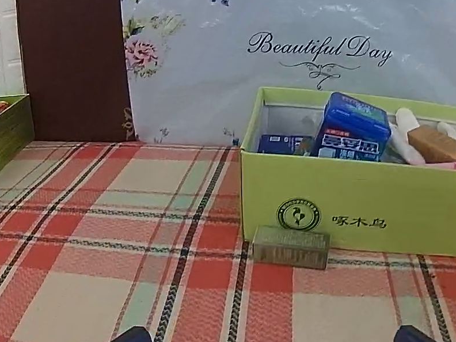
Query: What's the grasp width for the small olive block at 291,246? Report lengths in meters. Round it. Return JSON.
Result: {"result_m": 0.03}
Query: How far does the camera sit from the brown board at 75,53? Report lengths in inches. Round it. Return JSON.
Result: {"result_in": 19}
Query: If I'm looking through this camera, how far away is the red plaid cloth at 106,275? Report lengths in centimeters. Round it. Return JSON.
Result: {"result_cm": 33}
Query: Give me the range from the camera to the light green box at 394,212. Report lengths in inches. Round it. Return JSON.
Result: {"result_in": 13}
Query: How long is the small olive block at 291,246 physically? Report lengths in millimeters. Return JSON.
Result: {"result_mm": 60}
